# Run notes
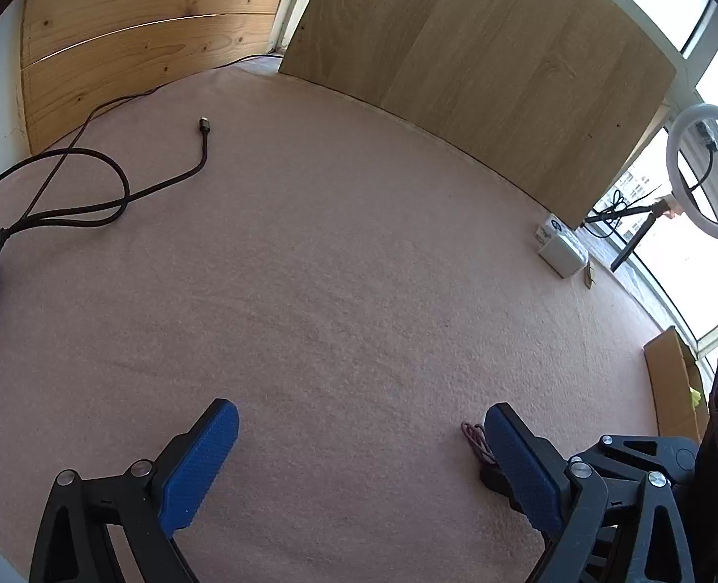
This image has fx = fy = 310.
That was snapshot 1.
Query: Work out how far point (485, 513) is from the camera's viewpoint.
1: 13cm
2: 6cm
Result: 1
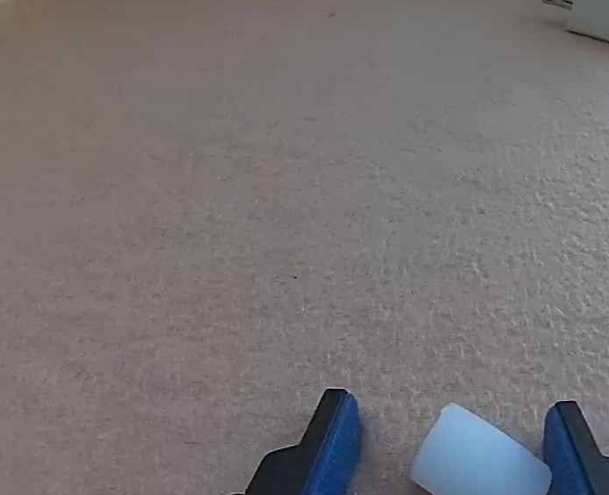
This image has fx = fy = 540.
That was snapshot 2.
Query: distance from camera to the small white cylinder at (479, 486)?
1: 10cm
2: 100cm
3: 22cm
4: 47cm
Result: 1
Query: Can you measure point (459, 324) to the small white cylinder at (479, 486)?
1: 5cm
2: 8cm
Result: 1
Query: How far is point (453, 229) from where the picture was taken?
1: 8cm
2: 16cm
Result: 2
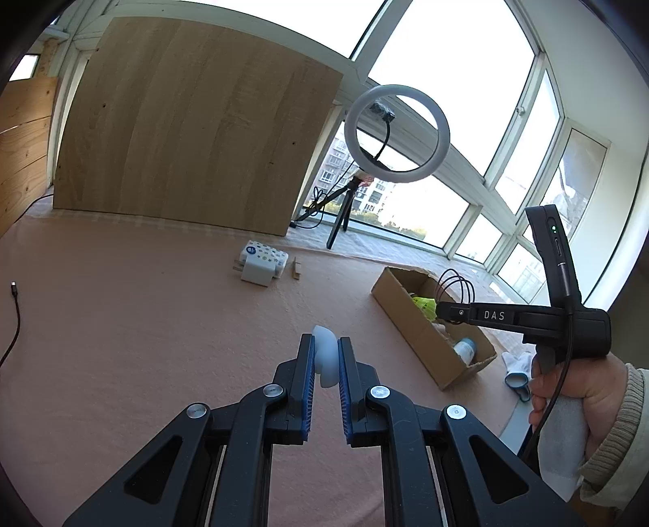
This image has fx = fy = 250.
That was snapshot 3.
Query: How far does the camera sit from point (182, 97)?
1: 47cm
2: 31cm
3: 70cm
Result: 2
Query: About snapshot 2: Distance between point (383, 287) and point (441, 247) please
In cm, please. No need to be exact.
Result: 2cm
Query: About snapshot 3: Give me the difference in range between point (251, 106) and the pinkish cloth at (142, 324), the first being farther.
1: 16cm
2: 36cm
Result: 1
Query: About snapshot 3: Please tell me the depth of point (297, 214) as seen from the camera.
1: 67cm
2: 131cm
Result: 1
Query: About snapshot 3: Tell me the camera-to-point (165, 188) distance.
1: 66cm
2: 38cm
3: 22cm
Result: 2
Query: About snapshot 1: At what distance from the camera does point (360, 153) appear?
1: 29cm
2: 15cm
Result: 1
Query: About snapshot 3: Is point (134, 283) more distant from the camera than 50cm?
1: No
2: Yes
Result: 1
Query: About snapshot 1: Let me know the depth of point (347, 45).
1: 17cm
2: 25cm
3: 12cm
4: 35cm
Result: 4
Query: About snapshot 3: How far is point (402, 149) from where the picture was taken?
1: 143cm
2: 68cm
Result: 2
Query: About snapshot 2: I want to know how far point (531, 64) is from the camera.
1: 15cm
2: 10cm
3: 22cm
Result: 3
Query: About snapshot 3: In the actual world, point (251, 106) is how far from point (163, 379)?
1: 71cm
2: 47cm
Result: 2
